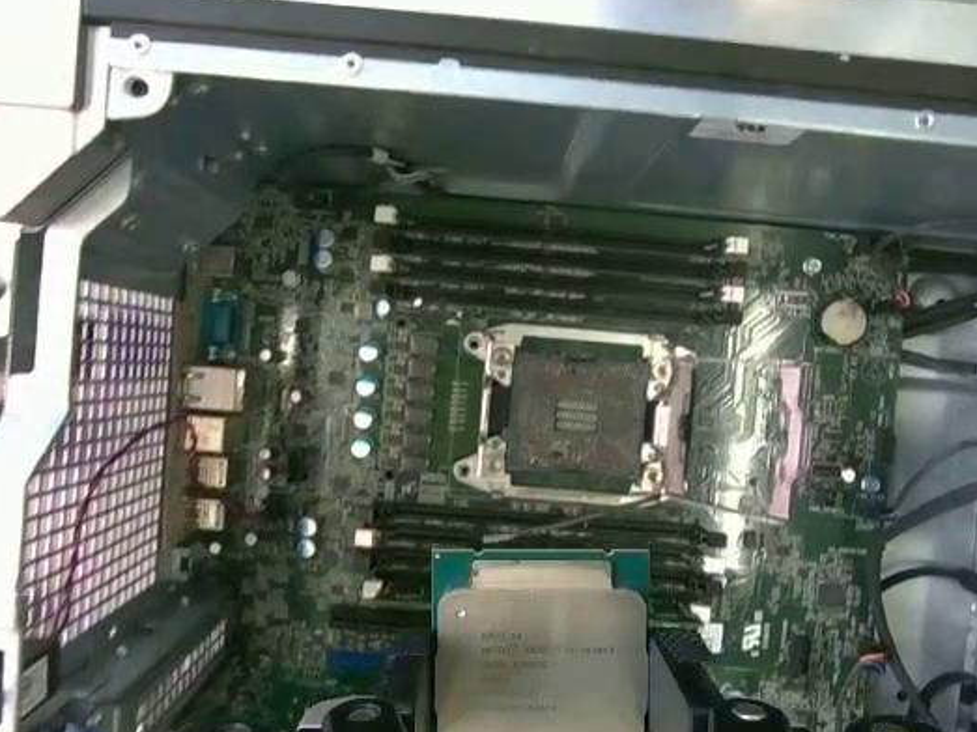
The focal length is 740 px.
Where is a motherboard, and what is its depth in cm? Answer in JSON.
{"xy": [426, 374], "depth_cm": 32.0}
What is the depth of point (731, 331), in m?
0.328
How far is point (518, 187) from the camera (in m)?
0.306
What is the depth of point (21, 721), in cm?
18.0
